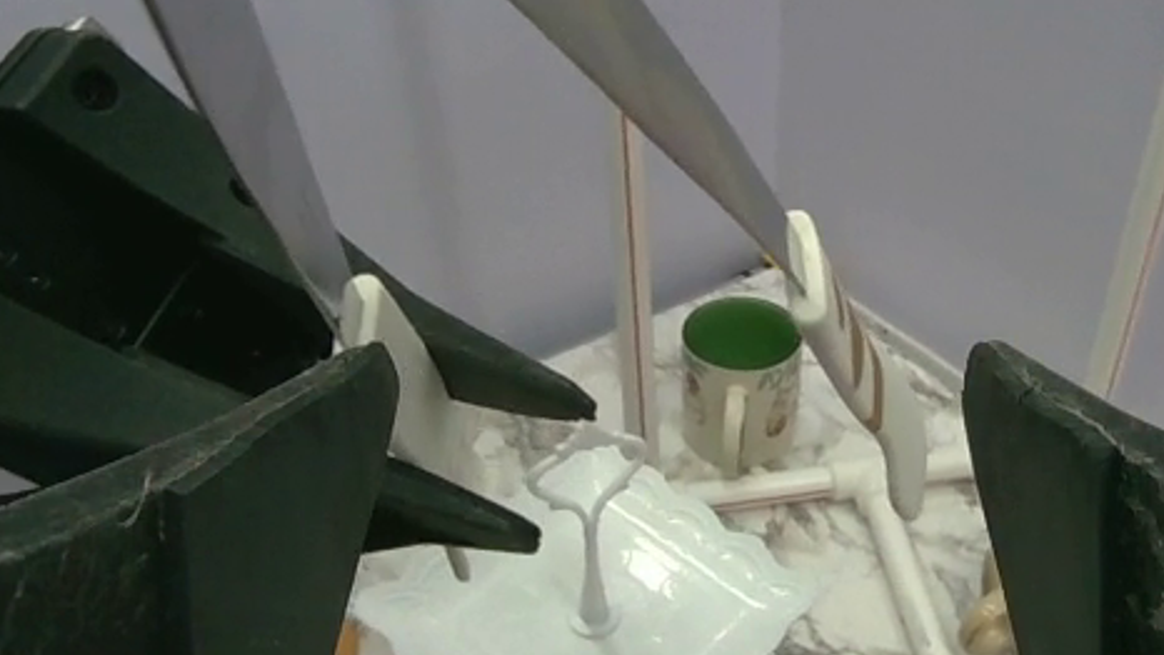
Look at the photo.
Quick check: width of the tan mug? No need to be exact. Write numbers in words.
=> nine centimetres
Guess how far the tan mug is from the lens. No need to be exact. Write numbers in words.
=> eighty-eight centimetres
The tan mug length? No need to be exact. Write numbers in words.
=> fifteen centimetres
